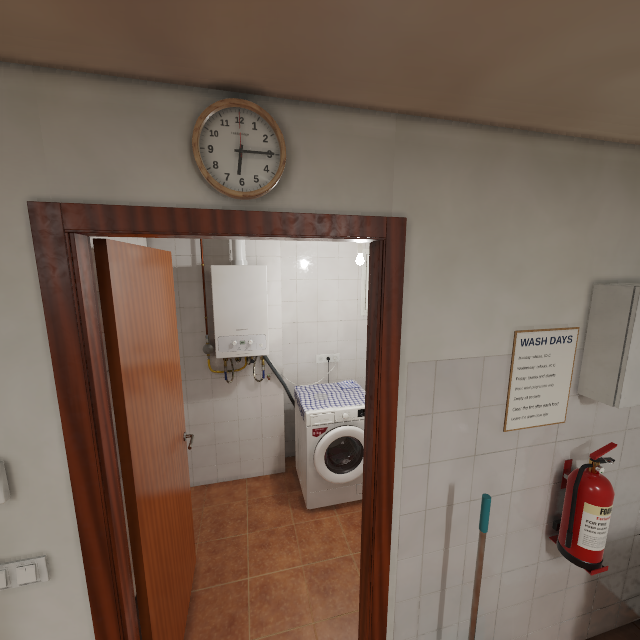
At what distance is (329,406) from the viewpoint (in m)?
2.428

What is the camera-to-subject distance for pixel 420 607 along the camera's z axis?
1290mm

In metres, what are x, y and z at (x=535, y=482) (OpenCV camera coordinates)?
(0.936, 0.706, 1.330)

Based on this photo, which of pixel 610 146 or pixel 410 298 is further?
pixel 610 146

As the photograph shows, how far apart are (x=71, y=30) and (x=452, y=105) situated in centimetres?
90.8

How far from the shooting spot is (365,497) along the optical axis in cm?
118.5

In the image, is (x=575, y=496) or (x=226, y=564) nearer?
(x=575, y=496)

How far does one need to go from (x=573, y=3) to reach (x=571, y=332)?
107.6 centimetres

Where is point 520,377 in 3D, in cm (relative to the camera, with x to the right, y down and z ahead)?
(78.6, 22.5, 120.1)

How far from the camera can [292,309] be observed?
2.921 metres

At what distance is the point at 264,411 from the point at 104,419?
77.63 inches

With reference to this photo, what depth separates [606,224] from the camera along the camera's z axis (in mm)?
1185

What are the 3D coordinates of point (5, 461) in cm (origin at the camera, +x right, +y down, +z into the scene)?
(-84.8, 38.1, 82.6)

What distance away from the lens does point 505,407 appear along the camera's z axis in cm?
121.7

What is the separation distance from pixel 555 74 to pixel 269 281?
213.0 cm

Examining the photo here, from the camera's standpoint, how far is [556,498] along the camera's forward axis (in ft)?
4.528

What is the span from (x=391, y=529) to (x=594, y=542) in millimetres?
838

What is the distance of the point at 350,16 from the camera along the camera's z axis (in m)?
0.563

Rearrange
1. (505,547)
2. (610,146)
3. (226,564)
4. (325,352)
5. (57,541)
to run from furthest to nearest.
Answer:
1. (325,352)
2. (226,564)
3. (505,547)
4. (610,146)
5. (57,541)

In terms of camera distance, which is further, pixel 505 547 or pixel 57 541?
pixel 505 547

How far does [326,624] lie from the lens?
1.691 metres

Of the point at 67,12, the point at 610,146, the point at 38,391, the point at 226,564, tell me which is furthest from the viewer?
the point at 226,564

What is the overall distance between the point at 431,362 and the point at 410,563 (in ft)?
2.761
